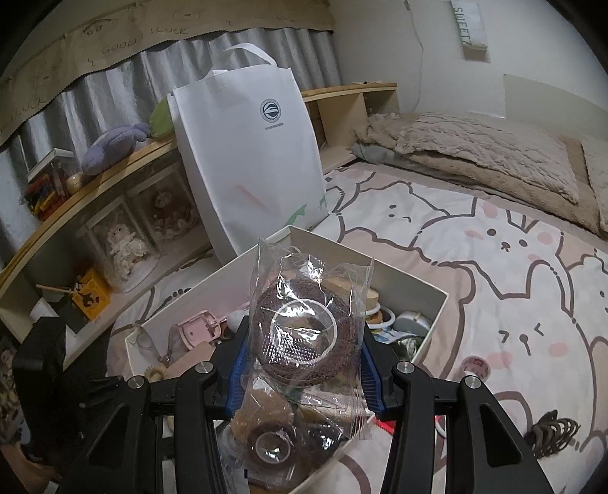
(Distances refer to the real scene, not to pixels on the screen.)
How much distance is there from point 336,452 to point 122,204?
0.65 metres

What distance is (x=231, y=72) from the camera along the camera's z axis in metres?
0.29

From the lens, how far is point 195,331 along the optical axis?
28.3 cm

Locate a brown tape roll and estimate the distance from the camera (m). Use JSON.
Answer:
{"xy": [302, 334], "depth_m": 0.085}

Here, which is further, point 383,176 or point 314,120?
point 314,120

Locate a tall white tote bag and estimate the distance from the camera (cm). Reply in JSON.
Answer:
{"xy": [248, 150], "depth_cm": 36.6}

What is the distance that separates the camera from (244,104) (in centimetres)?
32.6

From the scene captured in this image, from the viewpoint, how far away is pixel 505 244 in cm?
37.7

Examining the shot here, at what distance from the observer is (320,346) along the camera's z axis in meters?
0.08

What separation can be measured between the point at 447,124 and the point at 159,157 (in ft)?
2.76

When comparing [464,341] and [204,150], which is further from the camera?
[204,150]

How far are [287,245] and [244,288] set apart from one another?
3.91 inches

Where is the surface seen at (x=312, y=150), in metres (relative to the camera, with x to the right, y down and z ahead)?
(0.018, -0.212, 0.492)

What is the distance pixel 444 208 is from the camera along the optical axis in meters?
0.53

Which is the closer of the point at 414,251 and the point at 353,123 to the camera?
the point at 414,251

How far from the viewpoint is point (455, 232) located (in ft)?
1.48

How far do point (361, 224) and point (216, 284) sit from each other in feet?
1.16

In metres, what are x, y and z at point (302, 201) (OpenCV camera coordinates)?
(-0.003, -0.092, 0.482)

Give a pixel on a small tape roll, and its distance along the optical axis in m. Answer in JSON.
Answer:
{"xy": [475, 365], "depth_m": 0.211}

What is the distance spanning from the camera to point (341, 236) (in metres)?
0.52
